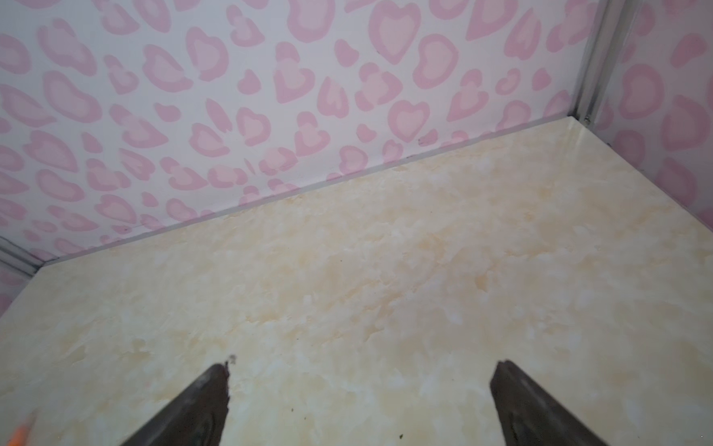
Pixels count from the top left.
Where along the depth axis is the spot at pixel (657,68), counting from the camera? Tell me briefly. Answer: Close to 35.4 cm.
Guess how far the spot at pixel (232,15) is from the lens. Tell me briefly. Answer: 36.4 cm or so.
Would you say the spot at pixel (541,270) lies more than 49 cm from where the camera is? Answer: No
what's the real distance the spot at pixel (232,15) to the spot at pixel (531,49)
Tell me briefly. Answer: ~43.7 cm
